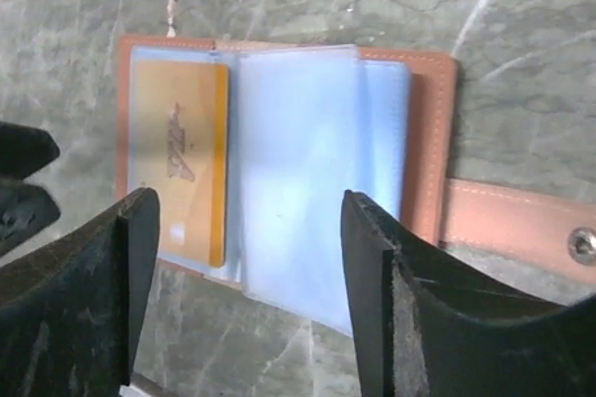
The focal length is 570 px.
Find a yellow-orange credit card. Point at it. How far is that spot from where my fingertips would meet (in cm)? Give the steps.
Where the fingertips would meet: at (248, 206), depth: about 14.9 cm
Yellow-orange credit card: at (177, 89), depth: about 24.0 cm
Ahead = object depth - fingertip depth = 24.0 - 14.9 = 9.1 cm
Right of the fingertips: about -3.4 cm
Down from the fingertips: about -3.8 cm
Distance = sqrt(ahead^2 + right^2 + down^2) = sqrt(9.1^2 + (-3.4)^2 + (-3.8)^2) = 10.4 cm
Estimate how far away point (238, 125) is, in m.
0.222
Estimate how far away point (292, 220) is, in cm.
21.5
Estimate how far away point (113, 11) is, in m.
0.274
